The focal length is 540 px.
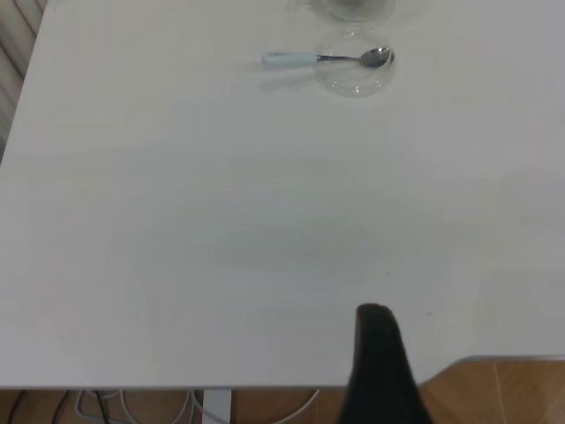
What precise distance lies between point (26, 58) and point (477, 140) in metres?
0.516

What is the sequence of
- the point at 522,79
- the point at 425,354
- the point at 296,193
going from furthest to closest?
the point at 522,79 → the point at 296,193 → the point at 425,354

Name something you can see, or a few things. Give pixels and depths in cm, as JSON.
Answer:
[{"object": "spoon", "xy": [322, 58], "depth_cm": 59.1}]

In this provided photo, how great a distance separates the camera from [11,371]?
1.484ft

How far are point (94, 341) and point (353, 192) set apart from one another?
10.51 inches

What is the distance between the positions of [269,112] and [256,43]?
95 mm

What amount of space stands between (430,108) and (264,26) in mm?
209

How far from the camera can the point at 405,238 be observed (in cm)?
49.5

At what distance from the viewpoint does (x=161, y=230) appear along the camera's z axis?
0.507 m

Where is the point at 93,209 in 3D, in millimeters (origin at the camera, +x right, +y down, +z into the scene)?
(-186, -8, 518)

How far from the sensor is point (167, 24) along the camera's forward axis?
24.35 inches

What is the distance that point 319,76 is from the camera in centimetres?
58.1

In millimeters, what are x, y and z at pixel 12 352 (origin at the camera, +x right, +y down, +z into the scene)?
(-232, 113, 460)

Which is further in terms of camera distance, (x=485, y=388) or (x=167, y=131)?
(x=485, y=388)

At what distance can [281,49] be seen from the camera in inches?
23.59

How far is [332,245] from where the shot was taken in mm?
495

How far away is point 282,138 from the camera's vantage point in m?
0.548

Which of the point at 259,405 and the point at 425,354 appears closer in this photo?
the point at 425,354
